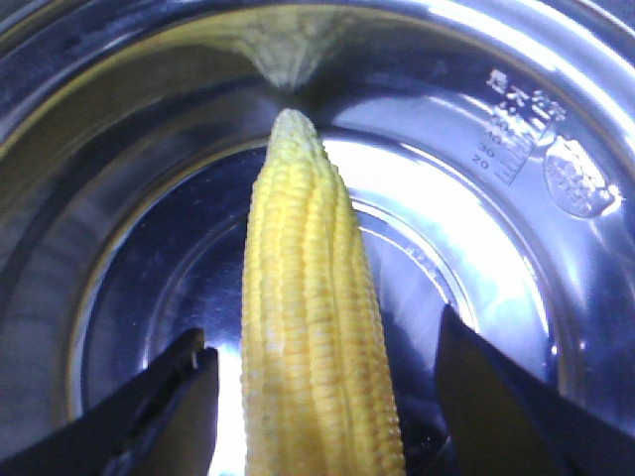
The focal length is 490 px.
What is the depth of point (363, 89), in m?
0.18
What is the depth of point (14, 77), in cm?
14.5
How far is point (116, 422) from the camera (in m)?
0.07
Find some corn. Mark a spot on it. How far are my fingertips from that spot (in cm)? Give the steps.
Where the fingertips would meet: at (326, 360), depth ≈ 11.7 cm
Corn: at (318, 399), depth ≈ 10.8 cm
Ahead = object depth - fingertip depth = 10.8 - 11.7 = -0.9 cm
Right of the fingertips ≈ -0.2 cm
Down from the fingertips ≈ 0.6 cm
Total distance = sqrt(ahead^2 + right^2 + down^2) = sqrt((-0.9)^2 + (-0.2)^2 + 0.6^2) = 1.1 cm
